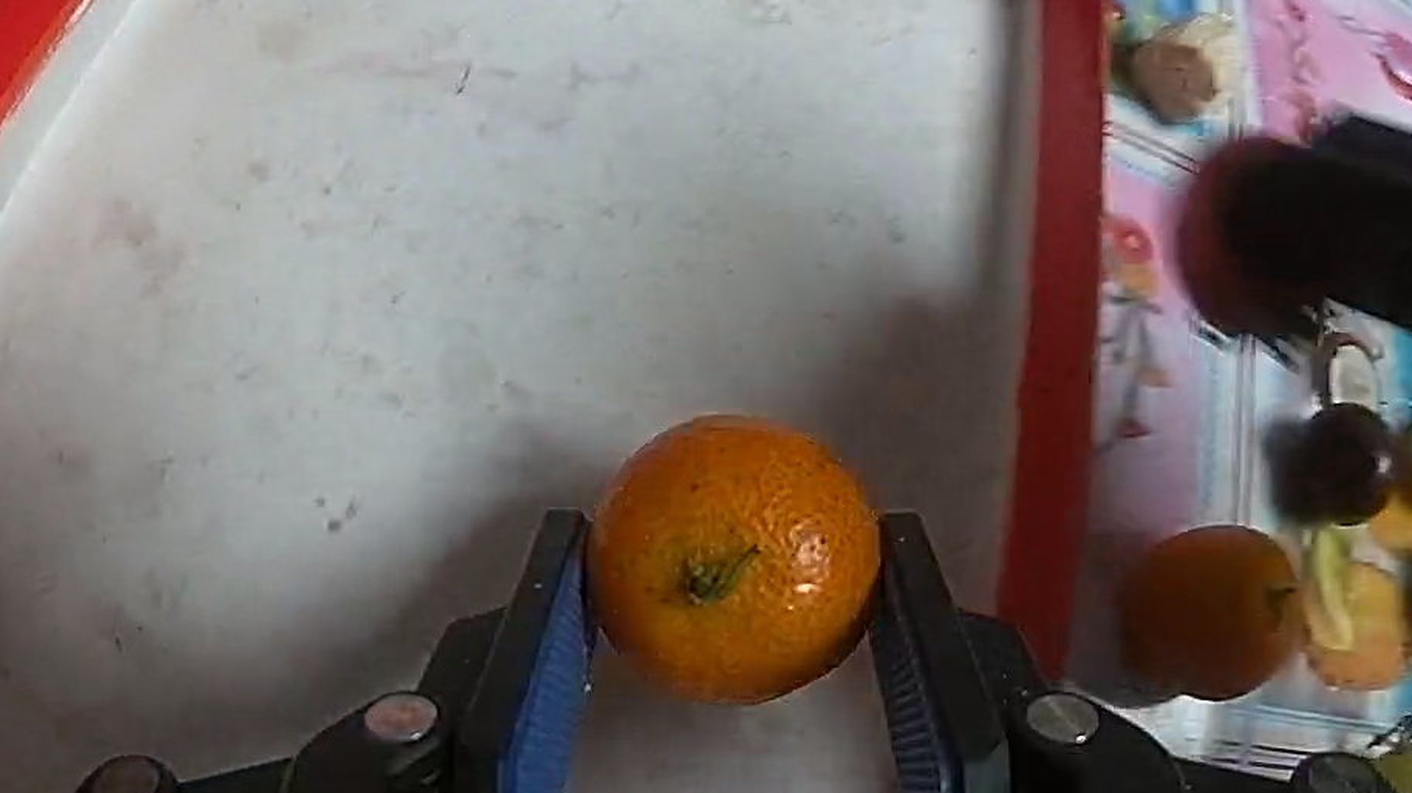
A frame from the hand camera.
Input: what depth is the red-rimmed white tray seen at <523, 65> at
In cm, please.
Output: 17.8 cm
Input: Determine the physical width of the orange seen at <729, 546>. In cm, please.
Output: 3.2 cm
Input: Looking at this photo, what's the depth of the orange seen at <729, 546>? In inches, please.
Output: 3.8 in
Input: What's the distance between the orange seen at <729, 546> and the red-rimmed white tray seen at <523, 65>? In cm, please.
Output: 11.4 cm
